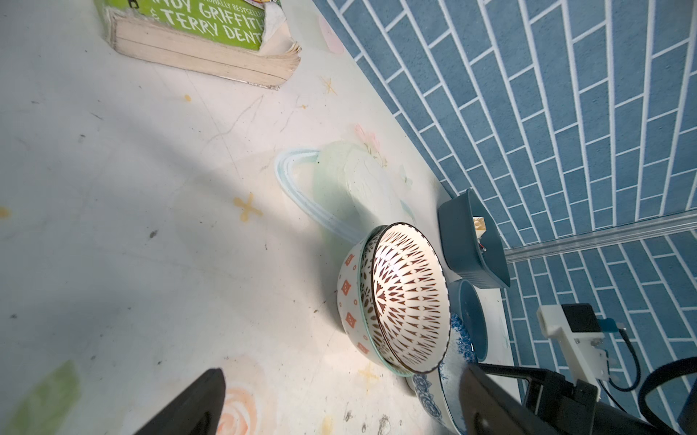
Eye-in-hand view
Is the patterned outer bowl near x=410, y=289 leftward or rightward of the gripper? right
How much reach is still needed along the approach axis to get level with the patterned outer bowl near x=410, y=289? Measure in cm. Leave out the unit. 14
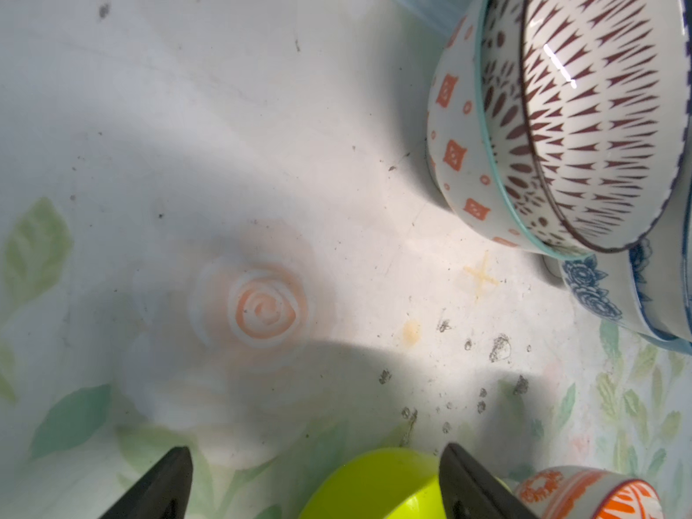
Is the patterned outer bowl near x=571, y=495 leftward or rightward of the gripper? right
